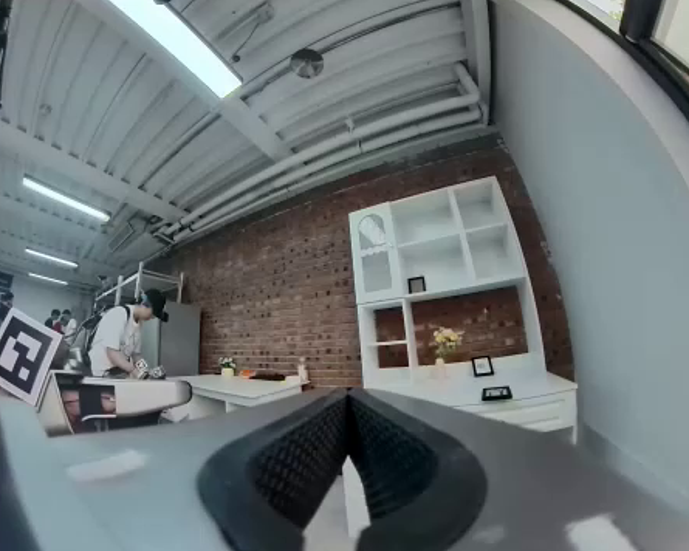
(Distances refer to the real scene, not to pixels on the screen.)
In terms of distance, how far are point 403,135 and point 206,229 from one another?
8.879 feet

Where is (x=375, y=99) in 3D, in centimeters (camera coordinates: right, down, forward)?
(25.6, -149.0, 169.9)

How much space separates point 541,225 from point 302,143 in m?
2.169

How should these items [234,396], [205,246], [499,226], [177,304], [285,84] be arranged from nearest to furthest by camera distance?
[499,226] → [234,396] → [285,84] → [177,304] → [205,246]

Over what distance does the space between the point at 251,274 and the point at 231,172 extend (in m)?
1.201

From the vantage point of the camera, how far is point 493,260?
52.64 inches

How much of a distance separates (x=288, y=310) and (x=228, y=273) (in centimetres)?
100.6

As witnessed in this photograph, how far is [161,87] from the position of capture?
4.290 feet

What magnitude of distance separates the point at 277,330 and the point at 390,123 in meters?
1.907

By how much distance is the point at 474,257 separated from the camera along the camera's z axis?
1.394 meters

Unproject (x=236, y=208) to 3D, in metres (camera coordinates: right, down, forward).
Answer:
(-1.166, -0.721, 2.344)

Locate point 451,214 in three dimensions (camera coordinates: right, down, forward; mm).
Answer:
(738, -423, 1506)

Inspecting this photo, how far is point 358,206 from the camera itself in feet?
6.423

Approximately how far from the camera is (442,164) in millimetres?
1721

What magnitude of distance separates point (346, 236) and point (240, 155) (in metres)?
1.452

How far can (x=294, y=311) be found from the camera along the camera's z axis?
197.8 centimetres

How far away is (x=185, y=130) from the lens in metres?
1.749

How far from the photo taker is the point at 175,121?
5.358 ft

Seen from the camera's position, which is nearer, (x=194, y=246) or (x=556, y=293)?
(x=556, y=293)

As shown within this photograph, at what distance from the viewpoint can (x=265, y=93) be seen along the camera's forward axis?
1547 millimetres

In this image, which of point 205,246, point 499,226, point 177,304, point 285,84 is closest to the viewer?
point 499,226

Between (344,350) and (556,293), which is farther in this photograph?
(344,350)

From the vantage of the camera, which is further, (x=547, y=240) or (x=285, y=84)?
(x=285, y=84)
